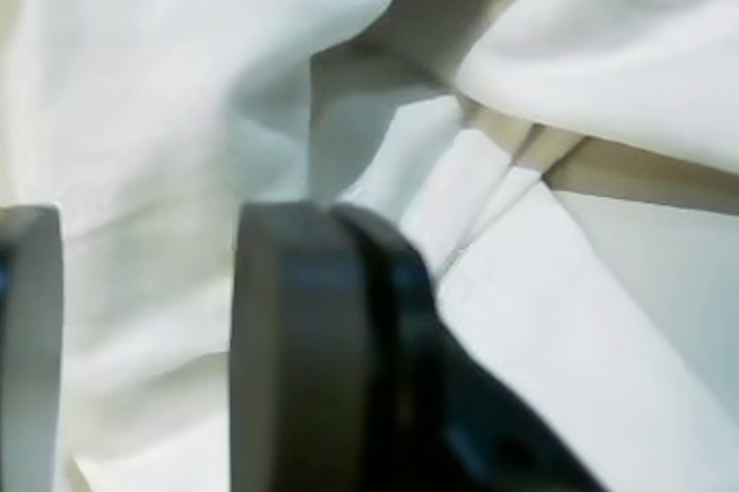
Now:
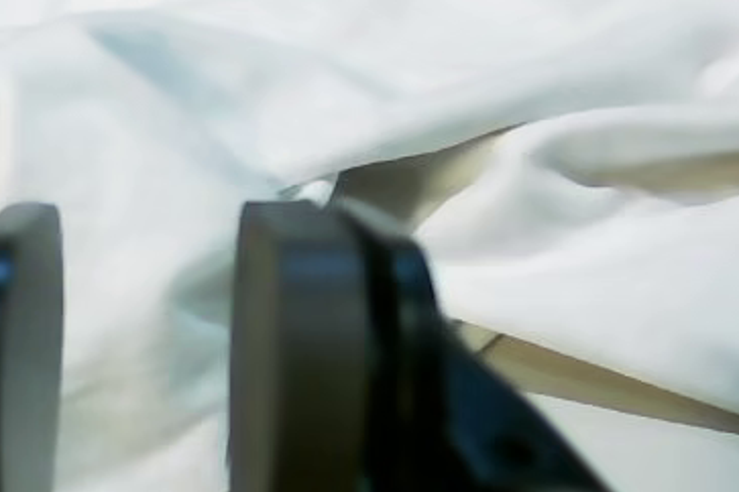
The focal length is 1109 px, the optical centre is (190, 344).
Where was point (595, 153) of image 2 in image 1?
out of view
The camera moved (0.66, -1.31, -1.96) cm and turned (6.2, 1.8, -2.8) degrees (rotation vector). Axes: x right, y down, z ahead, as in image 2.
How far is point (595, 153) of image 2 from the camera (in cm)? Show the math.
Match in image 1: out of view, so can't triangulate
Estimated depth: about 28.1 cm
